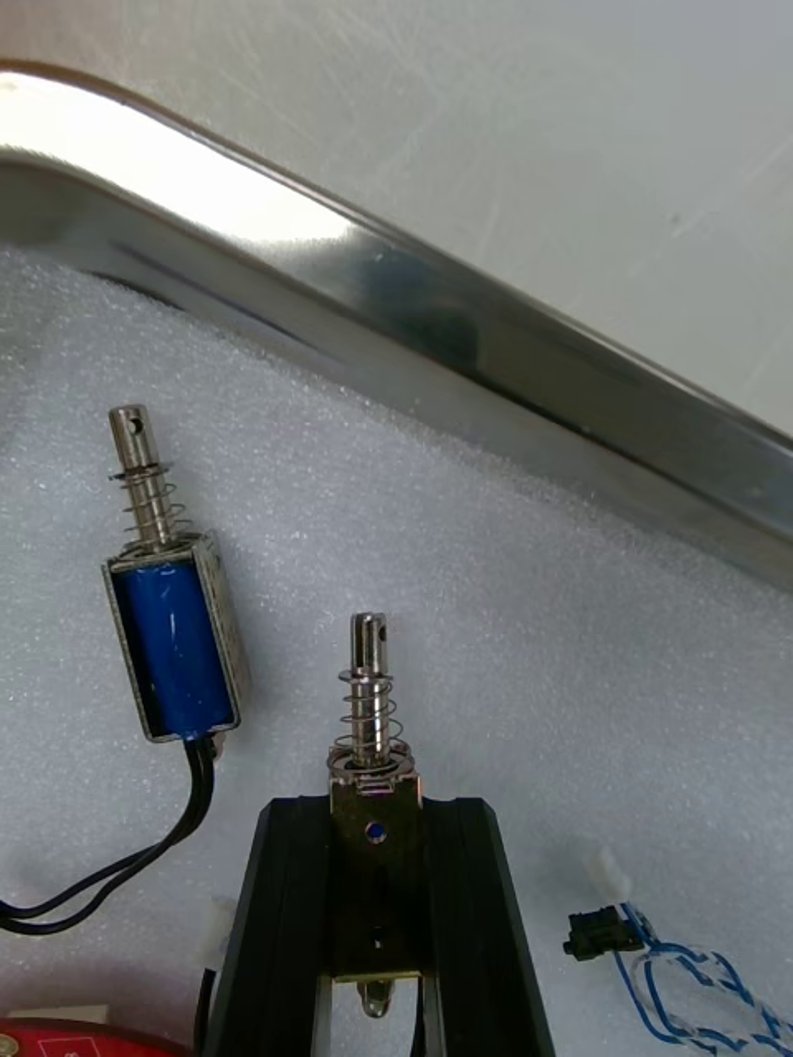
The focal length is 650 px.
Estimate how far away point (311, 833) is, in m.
0.09
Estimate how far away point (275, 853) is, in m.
0.09
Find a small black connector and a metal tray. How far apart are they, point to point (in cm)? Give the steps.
Small black connector: pixel (595, 933), depth: about 12.0 cm
Metal tray: pixel (98, 177), depth: about 7.7 cm
Gap in the image plane: about 14.0 cm
Depth gap = 12.0 - 7.7 = 4.3 cm
Distance = sqrt(gap in the image plane^2 + depth gap^2) = sqrt(14.0^2 + 4.3^2) = 14.6 cm
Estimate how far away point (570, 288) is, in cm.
10.9
